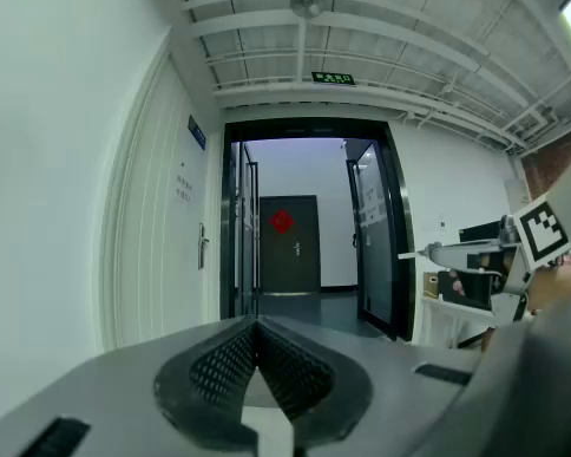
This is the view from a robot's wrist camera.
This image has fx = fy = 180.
1. Identify the one closer to the camera: the spot at pixel (361, 82) or the spot at pixel (268, 185).
A: the spot at pixel (268, 185) B: the spot at pixel (361, 82)
B
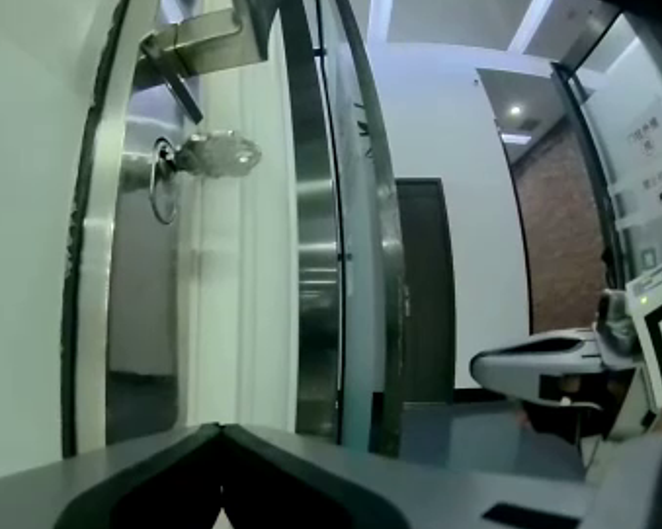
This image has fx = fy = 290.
2. Identify the one closer to the camera: the spot at pixel (444, 207) or the spot at pixel (10, 321).
A: the spot at pixel (10, 321) B: the spot at pixel (444, 207)
A
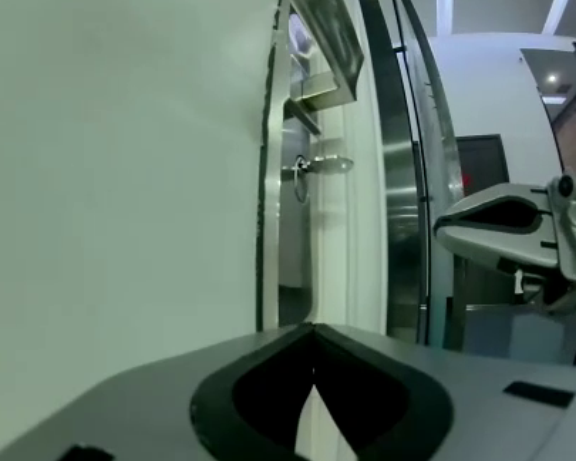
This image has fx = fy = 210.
3. Identify the one closer to the camera: the spot at pixel (376, 189) or the spot at pixel (481, 134).
A: the spot at pixel (481, 134) B: the spot at pixel (376, 189)
B
